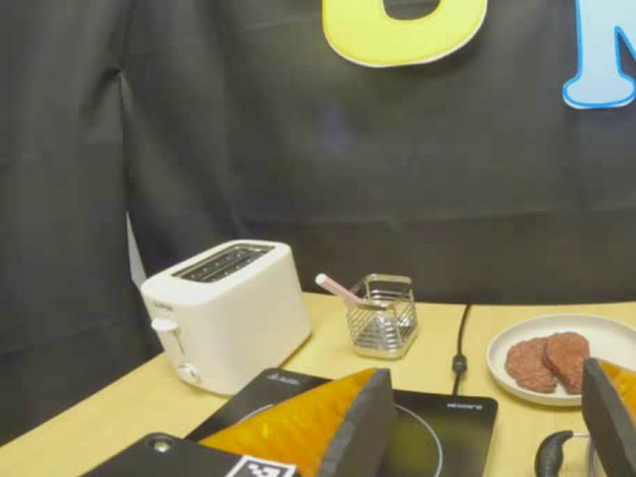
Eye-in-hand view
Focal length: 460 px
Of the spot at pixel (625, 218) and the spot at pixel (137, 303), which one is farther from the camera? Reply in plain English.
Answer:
That would be the spot at pixel (137, 303).
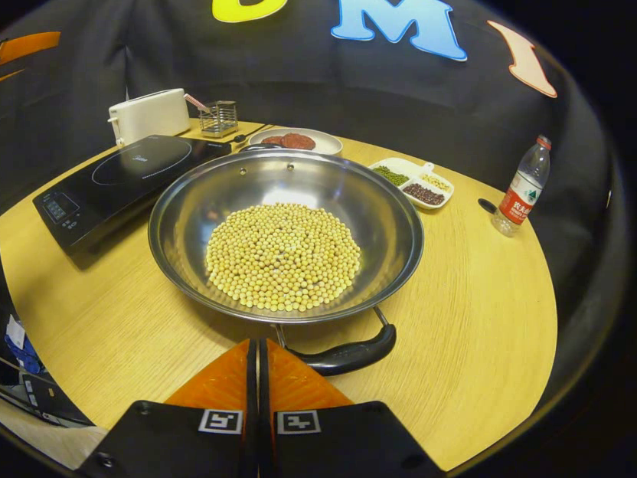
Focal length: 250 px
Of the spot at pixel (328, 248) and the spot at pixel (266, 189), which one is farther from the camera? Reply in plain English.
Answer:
That would be the spot at pixel (266, 189).
